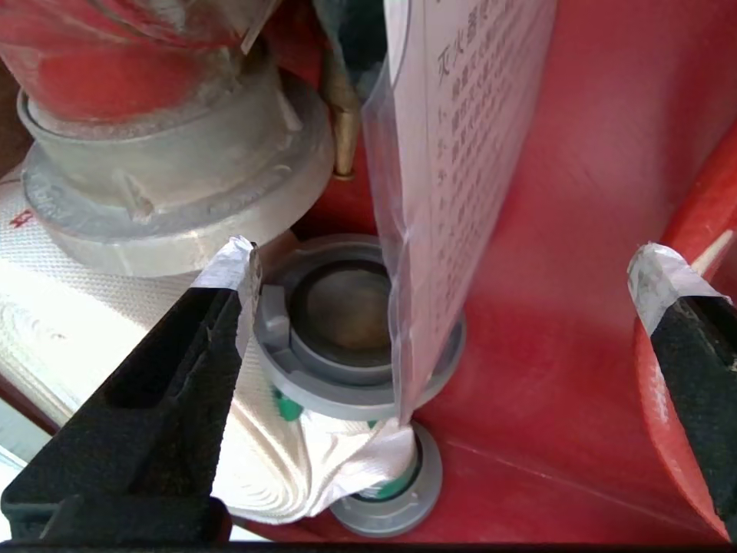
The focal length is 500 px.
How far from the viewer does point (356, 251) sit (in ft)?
0.927

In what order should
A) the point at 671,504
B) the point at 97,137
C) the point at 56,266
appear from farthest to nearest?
the point at 671,504, the point at 56,266, the point at 97,137

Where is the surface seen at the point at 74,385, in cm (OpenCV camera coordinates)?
(-16.6, 6.2, 30.1)

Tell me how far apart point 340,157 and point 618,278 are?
0.488ft

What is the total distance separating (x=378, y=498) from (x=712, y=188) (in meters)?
0.361

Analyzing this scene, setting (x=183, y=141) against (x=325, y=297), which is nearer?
(x=183, y=141)

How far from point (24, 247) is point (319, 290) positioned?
0.430 feet

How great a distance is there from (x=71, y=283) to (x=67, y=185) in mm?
69

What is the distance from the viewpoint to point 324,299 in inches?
10.49

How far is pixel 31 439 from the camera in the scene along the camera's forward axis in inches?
13.92

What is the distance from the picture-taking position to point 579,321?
27.6cm

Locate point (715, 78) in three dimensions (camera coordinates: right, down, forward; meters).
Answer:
(0.116, -0.066, 0.158)

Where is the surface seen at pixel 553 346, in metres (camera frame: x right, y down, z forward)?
(0.116, 0.044, 0.303)

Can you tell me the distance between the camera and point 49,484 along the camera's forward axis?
0.069 m

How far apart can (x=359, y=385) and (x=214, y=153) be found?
131 mm

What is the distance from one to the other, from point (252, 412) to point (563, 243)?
179mm

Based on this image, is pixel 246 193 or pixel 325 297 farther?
pixel 325 297

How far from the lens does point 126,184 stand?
15.7cm

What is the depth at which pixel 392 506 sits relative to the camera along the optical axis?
1.357 feet

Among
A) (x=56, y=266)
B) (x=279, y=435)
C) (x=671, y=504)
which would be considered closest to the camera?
(x=56, y=266)

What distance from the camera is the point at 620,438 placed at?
13.72 inches

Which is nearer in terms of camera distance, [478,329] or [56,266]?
[56,266]

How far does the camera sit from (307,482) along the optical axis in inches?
12.64
